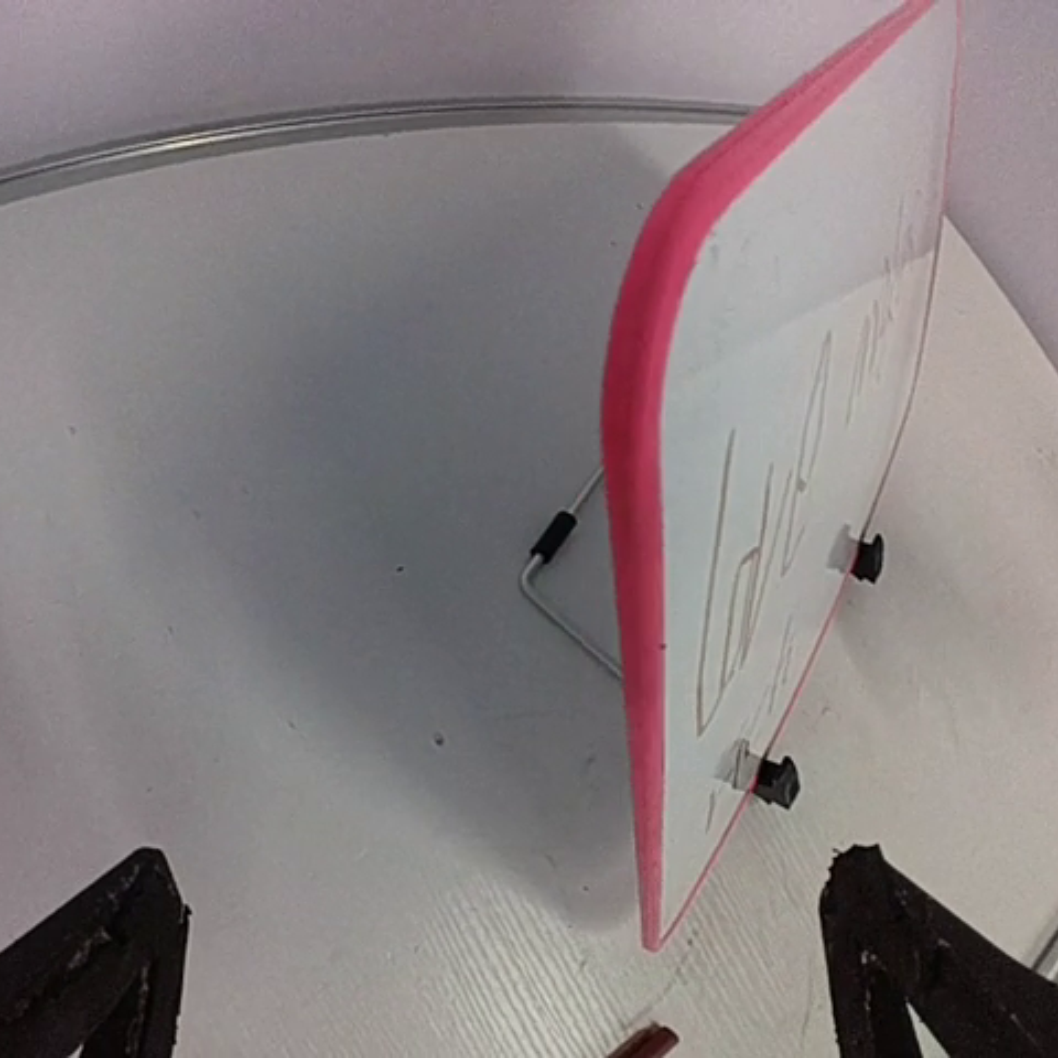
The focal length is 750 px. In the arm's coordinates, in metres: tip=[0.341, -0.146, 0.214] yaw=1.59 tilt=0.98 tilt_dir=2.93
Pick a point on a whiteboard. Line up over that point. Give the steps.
Whiteboard: at (776, 287)
Going straight down, the gripper lands at: (342, 886)
Offset right in the image ≈ 0.029 m
Offset up in the image ≈ 0.082 m
Image right, in the arm's axes = (cos(yaw), sin(yaw)) = (cos(1.59), sin(1.59)) = (-0.019, 1.000)
Image up, in the arm's axes = (-sin(yaw), cos(yaw)) = (-1.000, -0.019)
Move = offset right × image right + offset up × image up = 0.029 × (-0.019, 1.000) + 0.082 × (-1.000, -0.019) = (-0.083, 0.027) m
Target = tip + move = (0.341, -0.146) + (-0.083, 0.027) = (0.258, -0.119) m
Distance to move = √((-0.083)² + 0.027²) = 0.087 m
Lined up before moving (within 0.02 m)? 0.087 ≥ 0.02, so no
